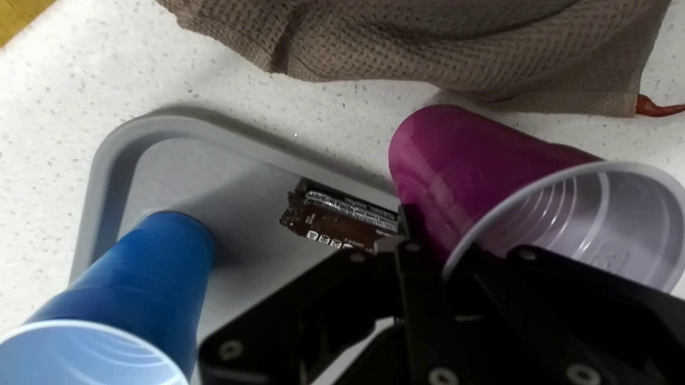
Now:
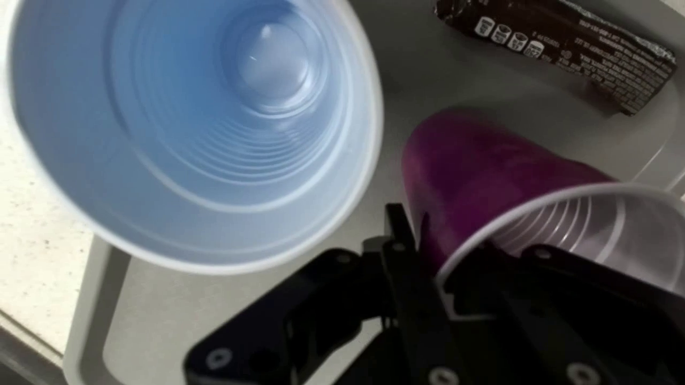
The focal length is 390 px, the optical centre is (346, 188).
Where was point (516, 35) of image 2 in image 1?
[333, 240]
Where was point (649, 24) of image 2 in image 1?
hidden
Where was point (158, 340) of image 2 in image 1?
out of view
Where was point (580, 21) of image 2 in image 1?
[376, 230]
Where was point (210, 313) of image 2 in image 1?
out of view
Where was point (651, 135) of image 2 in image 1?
hidden
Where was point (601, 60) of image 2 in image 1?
hidden
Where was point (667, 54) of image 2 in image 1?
hidden
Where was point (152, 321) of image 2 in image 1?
out of view
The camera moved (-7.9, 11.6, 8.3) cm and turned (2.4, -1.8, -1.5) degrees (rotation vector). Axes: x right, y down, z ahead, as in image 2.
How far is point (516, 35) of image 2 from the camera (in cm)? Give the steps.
Match in image 1: (333, 240)
Lens distortion: small
Without the rotation = (333, 240) rotated by (-2.4, 1.8, 1.5) degrees = (344, 256)
Shift in y = 256 - 35 = 221 px
Pixels from centre = 256 - 188 = 68 px
Depth = (focal length · move down - pixels from centre · move ahead) / shift = (390 · 11.6 - 68 · 8.3) / 221 = (4524 - 564.4) / 221 = 3959.6 / 221 = 17.9 cm
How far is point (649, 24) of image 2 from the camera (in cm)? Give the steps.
Match in image 1: hidden, so can't triangulate
Estimated depth ≈ 19.0 cm
